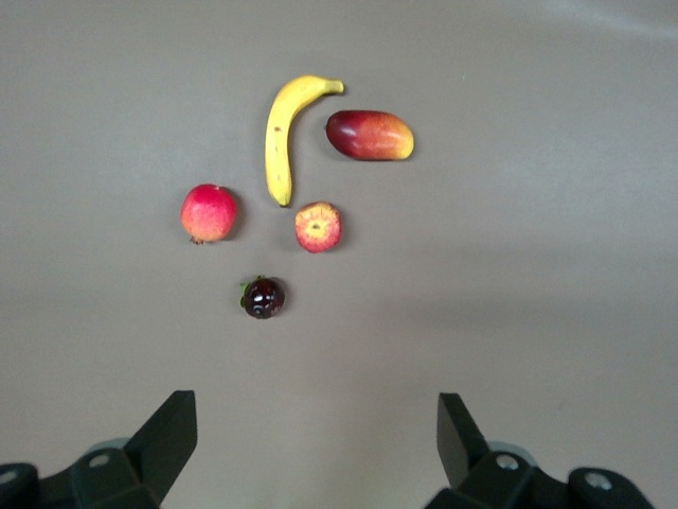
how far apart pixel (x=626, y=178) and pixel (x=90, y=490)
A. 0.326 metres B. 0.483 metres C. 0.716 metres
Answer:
C
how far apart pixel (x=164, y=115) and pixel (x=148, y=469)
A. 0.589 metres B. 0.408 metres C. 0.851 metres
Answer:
A
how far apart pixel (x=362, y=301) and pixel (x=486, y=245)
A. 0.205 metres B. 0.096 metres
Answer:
A
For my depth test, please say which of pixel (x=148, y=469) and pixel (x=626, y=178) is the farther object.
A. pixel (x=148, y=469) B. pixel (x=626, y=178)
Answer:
B
